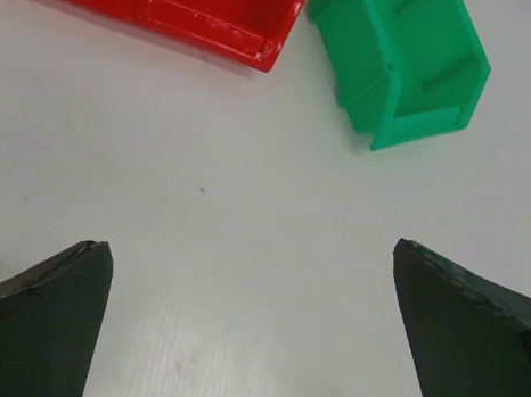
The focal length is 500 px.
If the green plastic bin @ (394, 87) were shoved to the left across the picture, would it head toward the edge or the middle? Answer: the middle
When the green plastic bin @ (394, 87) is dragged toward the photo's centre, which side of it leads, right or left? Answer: left
